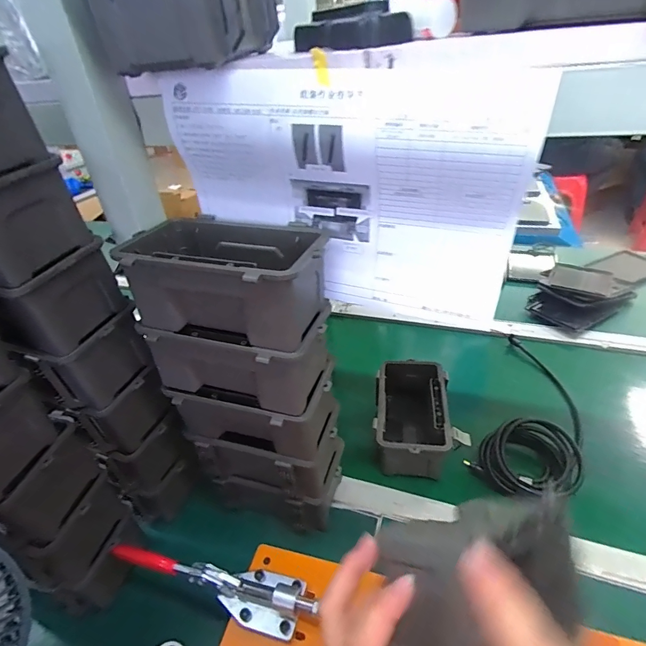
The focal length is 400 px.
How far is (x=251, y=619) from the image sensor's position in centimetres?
37.7

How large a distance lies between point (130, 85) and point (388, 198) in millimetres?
257

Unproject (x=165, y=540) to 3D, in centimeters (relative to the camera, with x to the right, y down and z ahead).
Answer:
(-21.3, 29.4, 54.6)

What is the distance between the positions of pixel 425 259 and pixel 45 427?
1.301ft

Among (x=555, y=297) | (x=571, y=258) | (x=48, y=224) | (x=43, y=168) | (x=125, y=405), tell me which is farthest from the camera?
(x=571, y=258)

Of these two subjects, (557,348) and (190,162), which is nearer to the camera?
(190,162)

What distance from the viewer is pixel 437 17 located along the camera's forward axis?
296 millimetres

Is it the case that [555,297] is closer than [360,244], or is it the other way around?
[360,244]

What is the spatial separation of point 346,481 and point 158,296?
371 mm

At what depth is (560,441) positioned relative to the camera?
0.559m

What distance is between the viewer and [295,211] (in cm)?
38.1

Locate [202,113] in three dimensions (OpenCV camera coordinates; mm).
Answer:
(-101, -176, 340)

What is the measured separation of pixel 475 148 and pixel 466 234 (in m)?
0.078

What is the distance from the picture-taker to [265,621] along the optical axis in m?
0.375

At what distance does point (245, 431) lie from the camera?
465 mm

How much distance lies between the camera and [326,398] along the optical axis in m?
0.481

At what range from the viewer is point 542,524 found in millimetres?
298

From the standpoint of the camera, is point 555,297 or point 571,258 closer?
point 555,297

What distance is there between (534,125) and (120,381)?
1.434 feet

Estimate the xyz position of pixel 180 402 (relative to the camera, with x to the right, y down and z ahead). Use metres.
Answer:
(-0.147, 0.082, 0.418)

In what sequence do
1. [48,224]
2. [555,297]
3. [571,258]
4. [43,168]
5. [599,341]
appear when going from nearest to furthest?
[43,168], [48,224], [599,341], [555,297], [571,258]

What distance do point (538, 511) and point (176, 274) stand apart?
0.334 m

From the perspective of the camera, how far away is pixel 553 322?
824 mm
